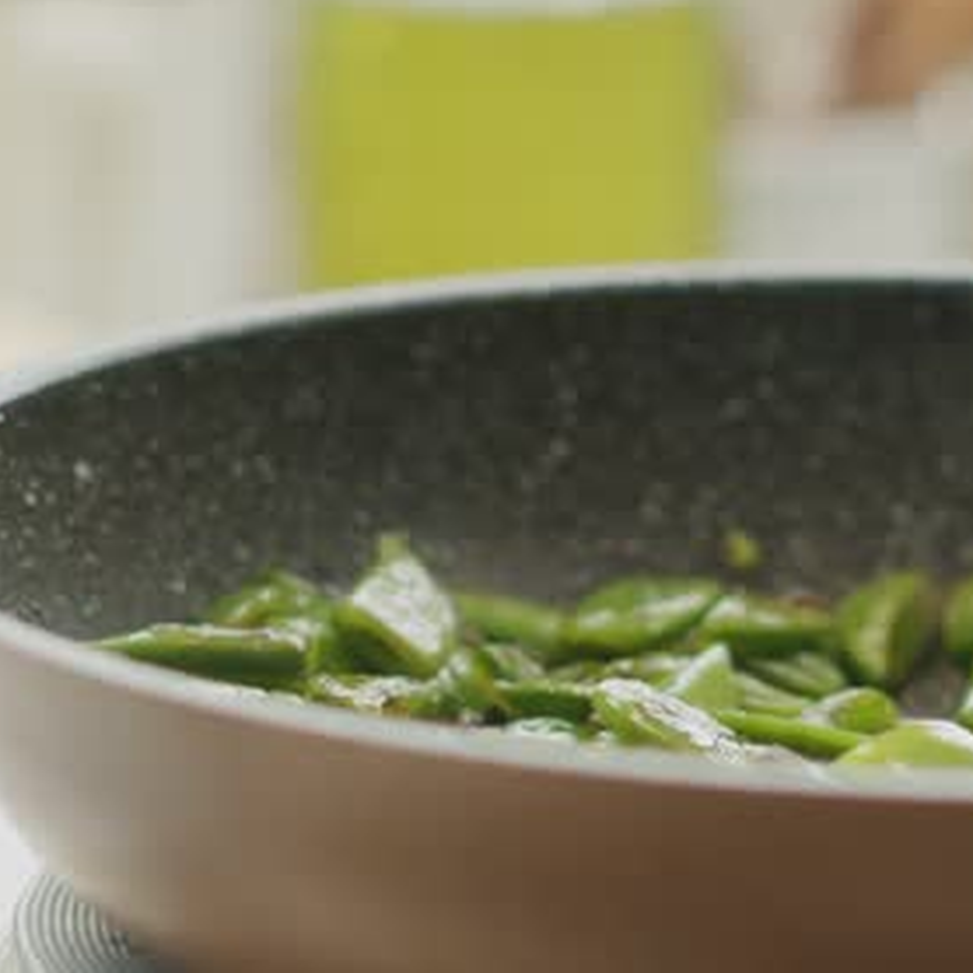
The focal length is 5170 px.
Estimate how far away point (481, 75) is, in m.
1.13
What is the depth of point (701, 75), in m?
1.14
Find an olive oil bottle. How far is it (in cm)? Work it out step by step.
Location: (502, 134)
Endpoints: (299, 145), (715, 127)
Size in pixels = sqrt((715 - 299)^2 + (145 - 127)^2) = 416 px
Actual size: about 9.2 cm
Depth = focal length * actual size / size in pixels = 5170 * 9.2 / 416 = 114.3 cm
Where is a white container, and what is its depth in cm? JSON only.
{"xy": [22, 124], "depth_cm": 116.3}
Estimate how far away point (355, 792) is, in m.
0.64
